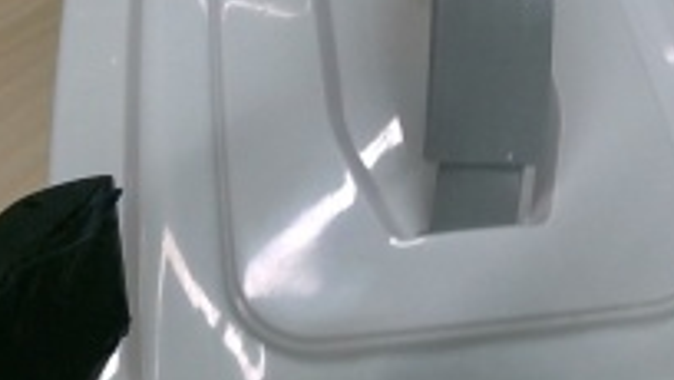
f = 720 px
How far does the camera sit from pixel (318,232)?

About 184 millimeters

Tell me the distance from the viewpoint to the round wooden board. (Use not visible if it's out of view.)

not visible

What depth would a depth sensor at the camera report for pixel (345,368)?

About 170 millimeters

Given 300 millimeters, is the grey handle nearer the camera than that? (Use not visible if it's out of view.)

Yes

Locate a white lid and estimate the distance from the camera (mm). (Use not visible if it's out of view.)

(391,275), 180 millimeters

